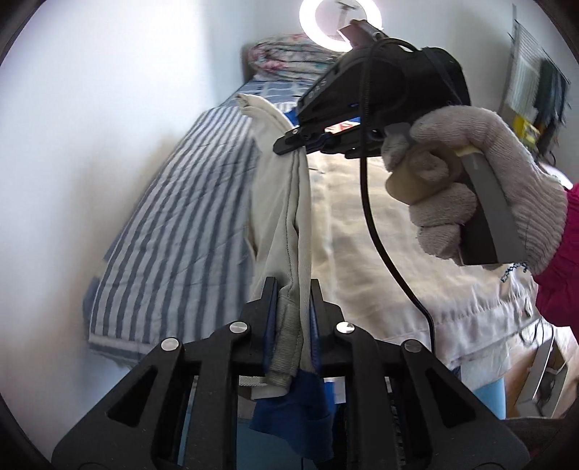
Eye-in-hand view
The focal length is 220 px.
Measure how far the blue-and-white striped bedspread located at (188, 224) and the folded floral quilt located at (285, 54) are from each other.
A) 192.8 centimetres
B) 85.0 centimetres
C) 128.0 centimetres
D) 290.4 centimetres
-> C
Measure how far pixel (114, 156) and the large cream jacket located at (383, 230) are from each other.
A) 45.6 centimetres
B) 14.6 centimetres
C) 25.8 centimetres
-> A
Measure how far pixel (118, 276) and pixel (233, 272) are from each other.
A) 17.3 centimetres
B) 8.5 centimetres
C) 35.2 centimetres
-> A
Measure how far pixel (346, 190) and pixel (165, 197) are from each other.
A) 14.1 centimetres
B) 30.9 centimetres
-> B
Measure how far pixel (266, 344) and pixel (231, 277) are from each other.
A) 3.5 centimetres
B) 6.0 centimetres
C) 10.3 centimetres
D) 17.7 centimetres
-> D
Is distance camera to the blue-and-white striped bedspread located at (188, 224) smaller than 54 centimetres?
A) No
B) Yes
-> B
